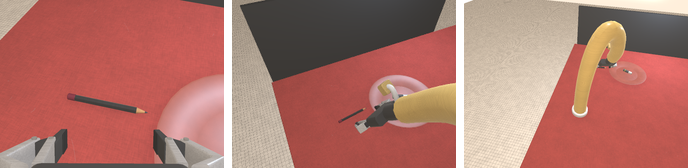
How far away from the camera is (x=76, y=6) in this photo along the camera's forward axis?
386 mm

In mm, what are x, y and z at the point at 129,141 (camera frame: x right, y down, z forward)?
(24, 80, 224)

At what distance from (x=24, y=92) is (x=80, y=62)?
0.106 m

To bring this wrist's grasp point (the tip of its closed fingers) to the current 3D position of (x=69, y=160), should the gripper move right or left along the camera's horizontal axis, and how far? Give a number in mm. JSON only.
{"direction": "left", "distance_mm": 54}

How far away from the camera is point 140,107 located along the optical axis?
0.250 m

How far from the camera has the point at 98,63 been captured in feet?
0.969

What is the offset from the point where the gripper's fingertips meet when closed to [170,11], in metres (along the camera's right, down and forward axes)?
(0.137, -0.227, 0.196)

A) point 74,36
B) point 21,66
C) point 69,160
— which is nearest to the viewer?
point 69,160

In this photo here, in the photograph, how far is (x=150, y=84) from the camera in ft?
0.888

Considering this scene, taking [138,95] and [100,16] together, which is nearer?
[138,95]

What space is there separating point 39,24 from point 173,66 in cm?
29.6

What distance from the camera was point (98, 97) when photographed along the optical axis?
10.24 inches

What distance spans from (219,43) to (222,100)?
5.24 inches

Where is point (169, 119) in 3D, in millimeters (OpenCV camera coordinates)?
(80, 50, 223)

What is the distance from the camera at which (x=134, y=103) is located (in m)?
0.253

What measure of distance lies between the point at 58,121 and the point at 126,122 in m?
0.102

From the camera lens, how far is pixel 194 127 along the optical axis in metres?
0.226

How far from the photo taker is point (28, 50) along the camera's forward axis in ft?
1.034

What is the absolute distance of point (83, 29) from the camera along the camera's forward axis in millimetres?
344

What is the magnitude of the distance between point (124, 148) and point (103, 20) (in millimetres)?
272

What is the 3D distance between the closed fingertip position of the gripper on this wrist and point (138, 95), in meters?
0.105

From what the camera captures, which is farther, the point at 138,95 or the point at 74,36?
the point at 74,36

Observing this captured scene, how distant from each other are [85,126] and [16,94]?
0.129 m

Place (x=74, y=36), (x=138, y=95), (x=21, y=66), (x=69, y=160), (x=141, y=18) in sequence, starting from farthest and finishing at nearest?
1. (x=141, y=18)
2. (x=74, y=36)
3. (x=21, y=66)
4. (x=138, y=95)
5. (x=69, y=160)

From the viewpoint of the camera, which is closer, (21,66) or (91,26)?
(21,66)

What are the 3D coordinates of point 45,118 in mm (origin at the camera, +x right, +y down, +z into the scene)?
(-101, 52, 243)
